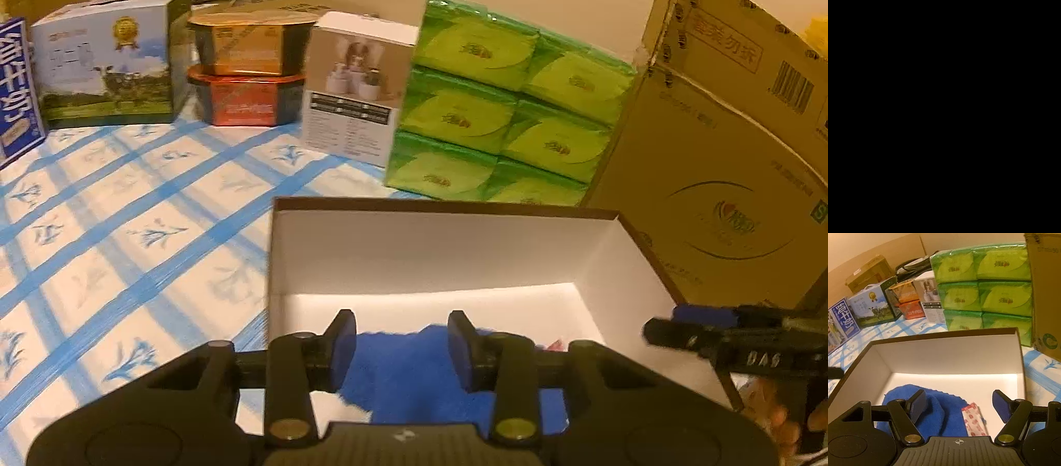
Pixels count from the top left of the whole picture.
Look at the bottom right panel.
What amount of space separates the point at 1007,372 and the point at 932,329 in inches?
13.07

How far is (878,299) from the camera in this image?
0.697m

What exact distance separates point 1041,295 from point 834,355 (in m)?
0.906

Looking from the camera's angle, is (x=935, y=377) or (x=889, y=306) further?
(x=889, y=306)

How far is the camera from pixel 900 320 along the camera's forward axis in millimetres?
752

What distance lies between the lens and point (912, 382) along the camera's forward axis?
0.387 metres

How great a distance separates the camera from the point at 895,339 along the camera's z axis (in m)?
0.343

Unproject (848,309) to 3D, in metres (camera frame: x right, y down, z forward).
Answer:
(-0.534, -0.224, 0.749)

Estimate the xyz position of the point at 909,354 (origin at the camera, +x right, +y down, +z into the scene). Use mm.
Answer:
(-78, 11, 356)

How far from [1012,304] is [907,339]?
24.5 centimetres

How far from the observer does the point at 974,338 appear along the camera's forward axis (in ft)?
0.912

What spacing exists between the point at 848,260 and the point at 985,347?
62.97 inches

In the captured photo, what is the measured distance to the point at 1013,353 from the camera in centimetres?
27.2

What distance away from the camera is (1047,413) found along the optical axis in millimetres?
68

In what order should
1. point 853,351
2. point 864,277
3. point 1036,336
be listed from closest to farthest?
point 1036,336
point 853,351
point 864,277

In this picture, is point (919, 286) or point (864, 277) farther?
point (864, 277)

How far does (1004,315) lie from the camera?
14.07 inches
